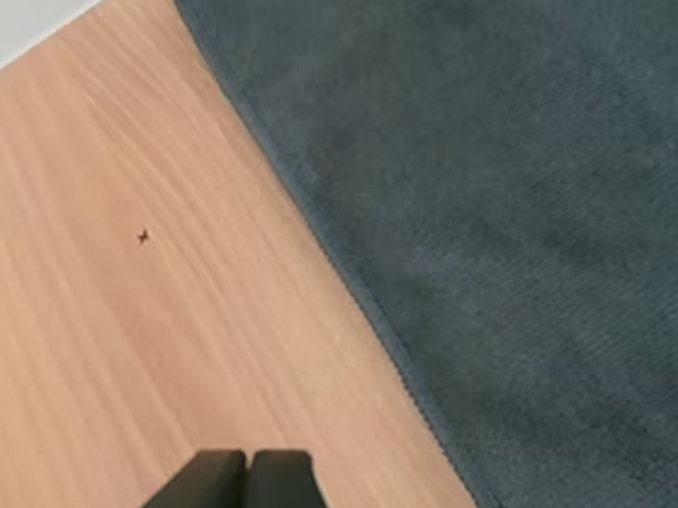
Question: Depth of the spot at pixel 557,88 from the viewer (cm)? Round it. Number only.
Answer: 29

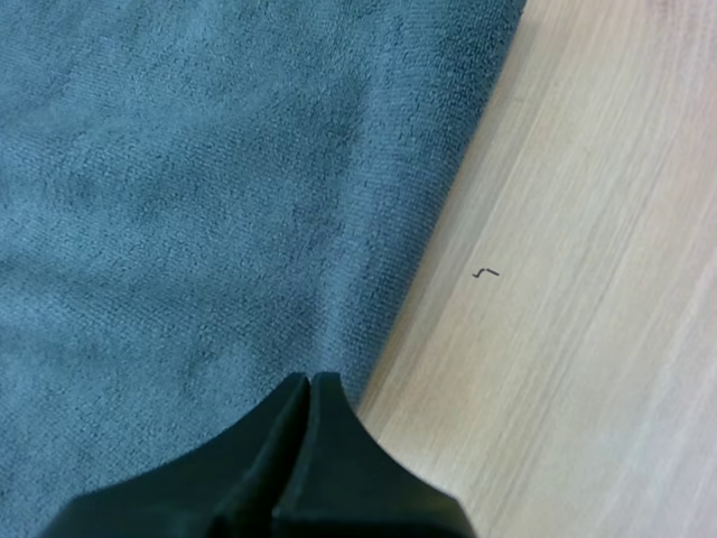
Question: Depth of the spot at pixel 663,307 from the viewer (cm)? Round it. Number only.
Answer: 15

